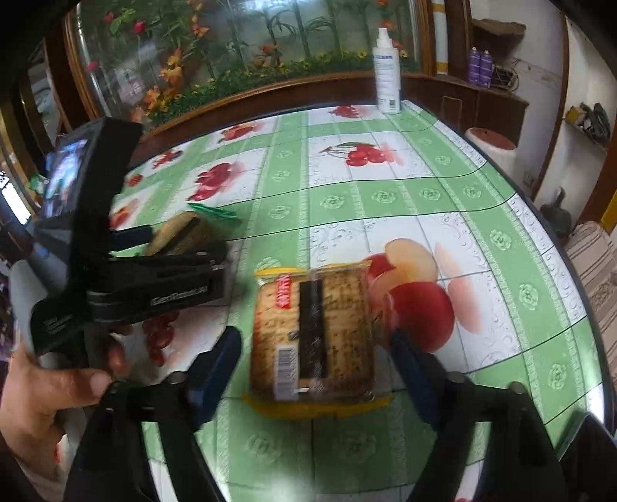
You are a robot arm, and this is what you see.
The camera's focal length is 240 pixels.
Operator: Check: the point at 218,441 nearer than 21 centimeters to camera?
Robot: yes
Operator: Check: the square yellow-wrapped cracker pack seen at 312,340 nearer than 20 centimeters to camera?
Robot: yes
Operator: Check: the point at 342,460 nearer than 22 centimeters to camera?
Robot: yes
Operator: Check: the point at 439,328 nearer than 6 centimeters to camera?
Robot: no
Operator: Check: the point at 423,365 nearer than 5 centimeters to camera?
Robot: no
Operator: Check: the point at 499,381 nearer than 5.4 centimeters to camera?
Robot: no
